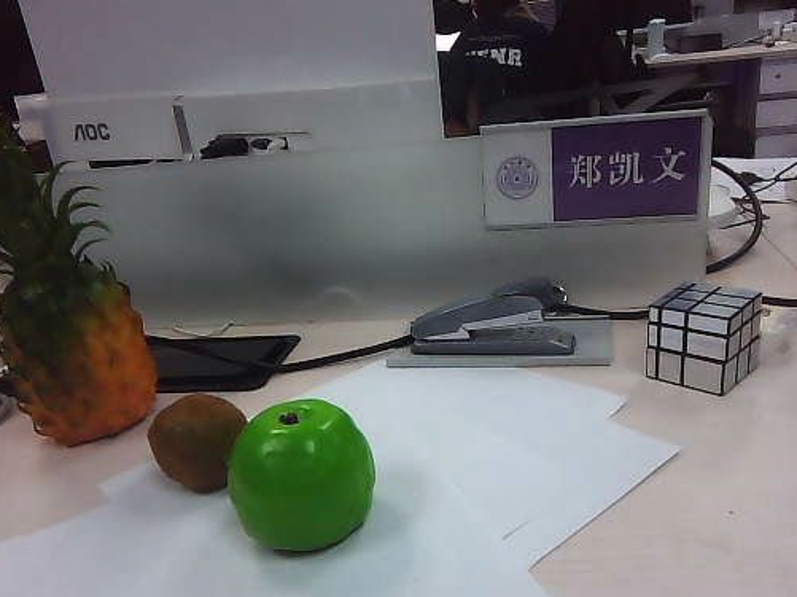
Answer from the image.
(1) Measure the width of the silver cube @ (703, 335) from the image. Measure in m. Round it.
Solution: Probably around 0.08 meters.
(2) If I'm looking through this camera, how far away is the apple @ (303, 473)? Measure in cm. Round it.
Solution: The apple @ (303, 473) sits about 36 centimeters away.
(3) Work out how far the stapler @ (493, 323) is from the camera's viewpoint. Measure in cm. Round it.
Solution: It's 59 centimeters away.
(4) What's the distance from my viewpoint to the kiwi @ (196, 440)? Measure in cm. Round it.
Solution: It's 44 centimeters away.
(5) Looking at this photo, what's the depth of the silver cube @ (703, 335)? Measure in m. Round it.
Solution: 0.49 meters from the camera.
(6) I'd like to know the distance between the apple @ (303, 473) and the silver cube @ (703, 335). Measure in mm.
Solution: Best guess: 291 millimeters.
